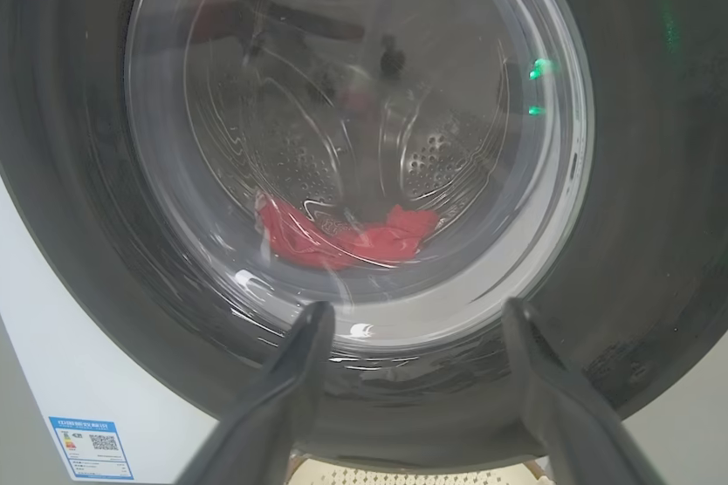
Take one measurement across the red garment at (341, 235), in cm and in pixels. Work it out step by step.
Real span ≈ 14.8 cm
Opposite edges: (266, 230), (420, 241)
Span in the image = √((420 - 266)² + (241 - 230)²) = 154 px
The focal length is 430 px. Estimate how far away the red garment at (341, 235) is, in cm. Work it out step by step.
Depth = focal length × real span / span in the image = 430 × 14.8 / 154 = 41.3 cm
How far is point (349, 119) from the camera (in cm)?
36.8
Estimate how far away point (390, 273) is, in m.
0.423
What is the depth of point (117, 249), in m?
0.314
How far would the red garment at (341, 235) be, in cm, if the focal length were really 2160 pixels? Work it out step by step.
Depth = focal length × real span / span in the image = 2160 × 14.8 / 154 = 207.6 cm
